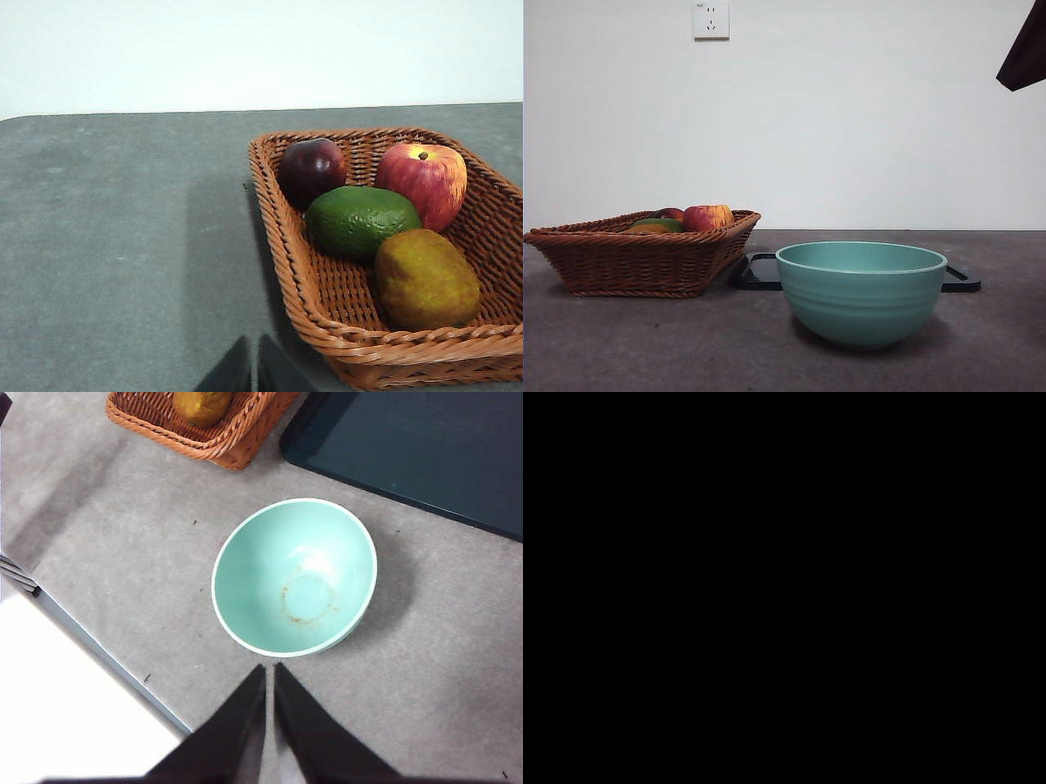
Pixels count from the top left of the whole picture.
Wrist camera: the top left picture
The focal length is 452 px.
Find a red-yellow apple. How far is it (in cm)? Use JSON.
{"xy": [423, 181], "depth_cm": 34.0}
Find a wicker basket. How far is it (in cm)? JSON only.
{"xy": [327, 329], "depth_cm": 21.5}
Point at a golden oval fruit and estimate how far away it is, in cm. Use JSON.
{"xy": [425, 278], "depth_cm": 26.1}
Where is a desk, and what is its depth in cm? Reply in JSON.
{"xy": [78, 278], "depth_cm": 34.2}
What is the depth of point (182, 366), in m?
0.271
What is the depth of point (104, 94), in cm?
67.0
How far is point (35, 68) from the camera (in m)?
0.638
